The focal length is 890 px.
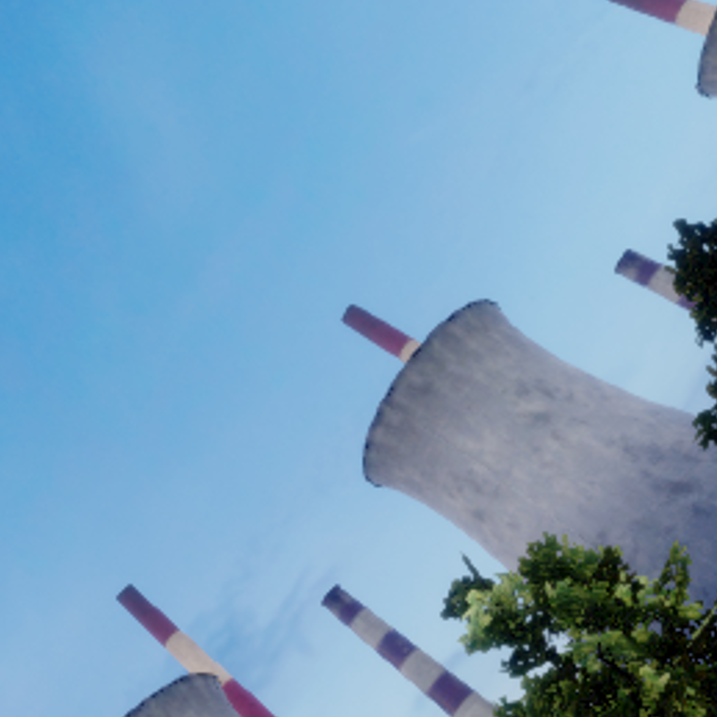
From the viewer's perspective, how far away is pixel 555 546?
1638 centimetres

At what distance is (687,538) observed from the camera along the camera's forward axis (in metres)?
82.1

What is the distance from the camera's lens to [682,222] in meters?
18.9

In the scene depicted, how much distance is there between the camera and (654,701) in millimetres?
13067

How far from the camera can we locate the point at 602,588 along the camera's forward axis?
1460cm
